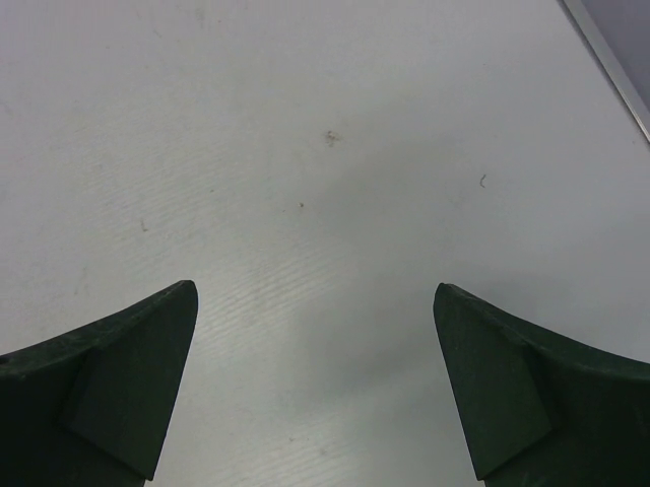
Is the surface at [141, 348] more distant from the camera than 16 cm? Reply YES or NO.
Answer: NO
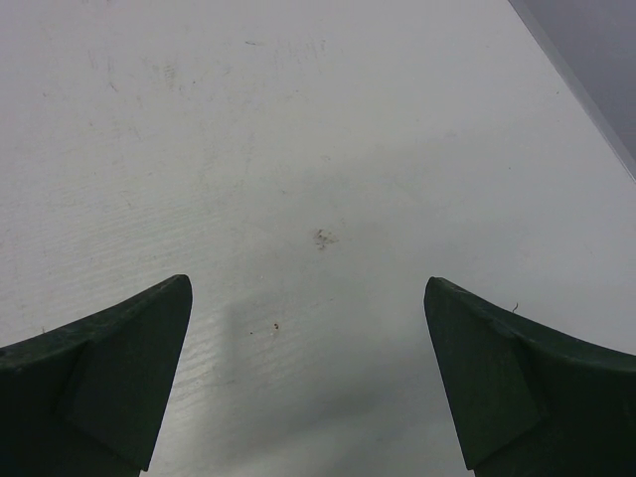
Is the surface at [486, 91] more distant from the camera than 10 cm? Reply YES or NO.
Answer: YES
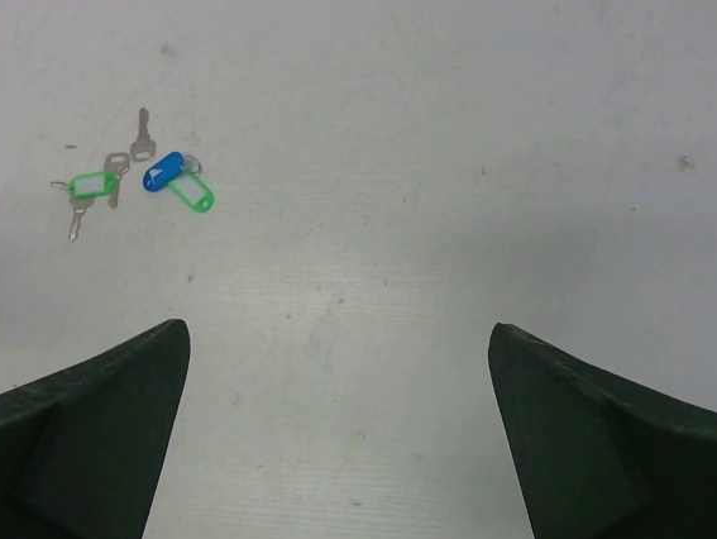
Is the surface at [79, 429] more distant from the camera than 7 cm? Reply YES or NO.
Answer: YES
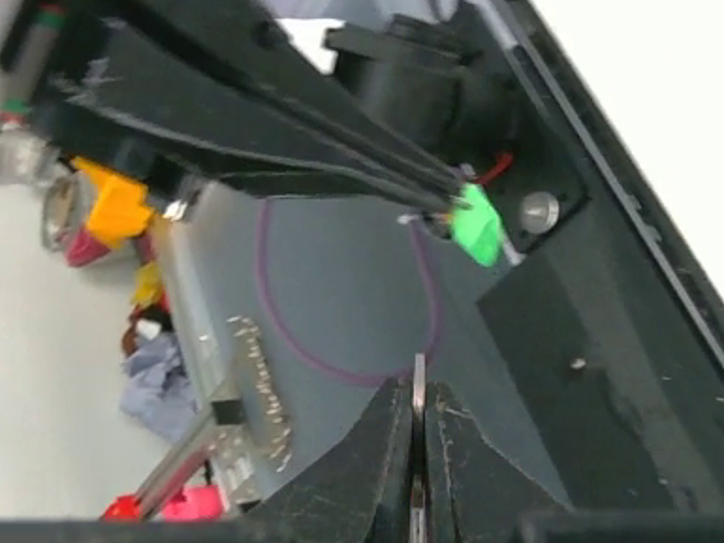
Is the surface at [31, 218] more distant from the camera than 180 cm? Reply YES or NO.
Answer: YES
